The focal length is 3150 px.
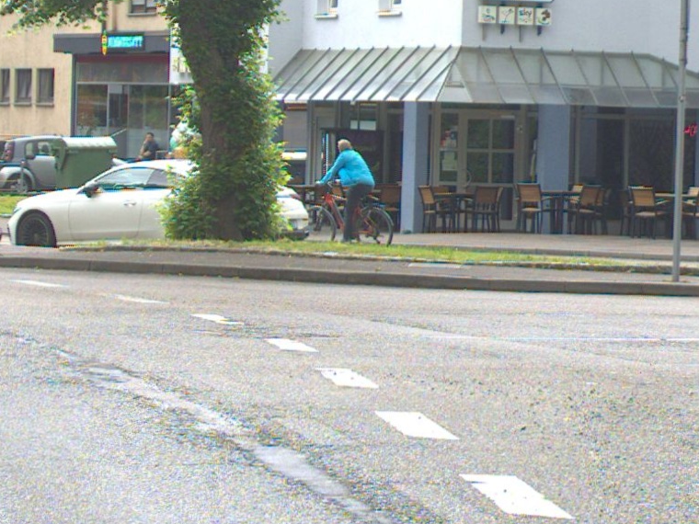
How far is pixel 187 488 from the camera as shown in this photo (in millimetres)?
13110

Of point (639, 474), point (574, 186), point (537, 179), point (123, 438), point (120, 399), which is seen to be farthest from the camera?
point (537, 179)

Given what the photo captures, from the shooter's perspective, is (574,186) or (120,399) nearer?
(120,399)

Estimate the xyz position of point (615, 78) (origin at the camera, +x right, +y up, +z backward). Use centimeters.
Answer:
(486, 333, -5740)

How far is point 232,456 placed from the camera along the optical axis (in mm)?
14474

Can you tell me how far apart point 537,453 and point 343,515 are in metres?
2.99

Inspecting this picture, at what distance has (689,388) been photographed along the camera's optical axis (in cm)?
1940

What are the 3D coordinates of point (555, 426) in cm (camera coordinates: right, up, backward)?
(107, -85, -1646)

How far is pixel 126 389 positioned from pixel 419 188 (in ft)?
136

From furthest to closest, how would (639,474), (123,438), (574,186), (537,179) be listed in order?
(537,179) → (574,186) → (123,438) → (639,474)

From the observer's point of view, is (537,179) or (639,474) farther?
(537,179)

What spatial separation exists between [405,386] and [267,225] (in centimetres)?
2020

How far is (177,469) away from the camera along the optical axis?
1389 centimetres

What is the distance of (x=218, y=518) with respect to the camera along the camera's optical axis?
12.2 m

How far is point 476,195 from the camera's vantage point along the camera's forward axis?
189 feet

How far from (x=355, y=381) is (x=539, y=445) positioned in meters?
3.78

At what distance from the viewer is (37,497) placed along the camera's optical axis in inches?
499

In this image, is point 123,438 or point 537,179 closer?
point 123,438

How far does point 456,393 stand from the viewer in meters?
18.5

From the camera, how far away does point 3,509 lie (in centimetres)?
1229

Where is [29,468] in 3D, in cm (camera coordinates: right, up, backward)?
(-139, -89, -1376)

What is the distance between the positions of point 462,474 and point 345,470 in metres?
0.53

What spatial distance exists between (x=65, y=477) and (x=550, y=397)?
5252 mm
